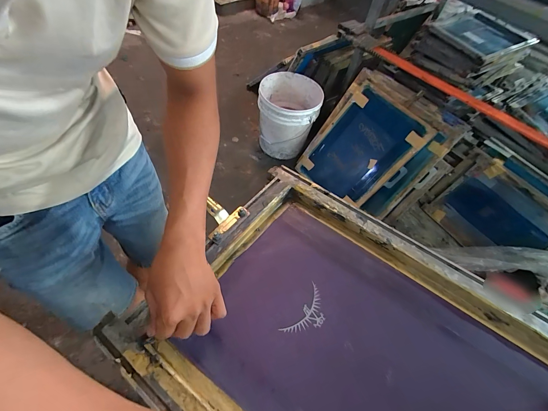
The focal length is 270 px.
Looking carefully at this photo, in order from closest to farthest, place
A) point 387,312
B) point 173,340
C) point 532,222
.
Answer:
point 173,340 < point 387,312 < point 532,222

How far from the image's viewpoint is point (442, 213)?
4.629 feet

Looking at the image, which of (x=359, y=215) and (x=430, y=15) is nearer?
(x=359, y=215)

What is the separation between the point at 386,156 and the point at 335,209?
2.831 ft

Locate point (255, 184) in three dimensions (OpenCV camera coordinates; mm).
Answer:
(-100, -114, 1475)

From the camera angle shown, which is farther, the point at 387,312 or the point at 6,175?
the point at 387,312

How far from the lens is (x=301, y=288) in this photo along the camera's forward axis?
435 mm

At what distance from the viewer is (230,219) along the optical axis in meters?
0.470

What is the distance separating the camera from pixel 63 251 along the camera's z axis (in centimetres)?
45.2

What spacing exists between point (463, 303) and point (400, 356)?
0.481ft

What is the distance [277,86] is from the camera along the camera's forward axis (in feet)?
4.879

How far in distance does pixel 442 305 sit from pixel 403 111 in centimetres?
104.3

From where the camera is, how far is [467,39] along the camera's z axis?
4.799ft

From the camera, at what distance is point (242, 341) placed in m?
0.380

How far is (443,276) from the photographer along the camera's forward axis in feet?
1.430

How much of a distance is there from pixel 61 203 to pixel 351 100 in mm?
1242

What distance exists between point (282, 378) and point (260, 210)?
0.261 metres

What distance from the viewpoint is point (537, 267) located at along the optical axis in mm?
1120

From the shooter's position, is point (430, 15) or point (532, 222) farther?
point (430, 15)

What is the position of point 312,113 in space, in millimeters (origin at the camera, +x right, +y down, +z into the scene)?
(187, -451, 1293)

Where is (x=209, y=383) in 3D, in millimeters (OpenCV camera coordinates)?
(-84, 231, 345)

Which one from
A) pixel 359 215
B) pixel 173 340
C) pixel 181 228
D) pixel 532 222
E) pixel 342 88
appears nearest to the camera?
pixel 181 228

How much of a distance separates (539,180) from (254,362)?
60.79 inches
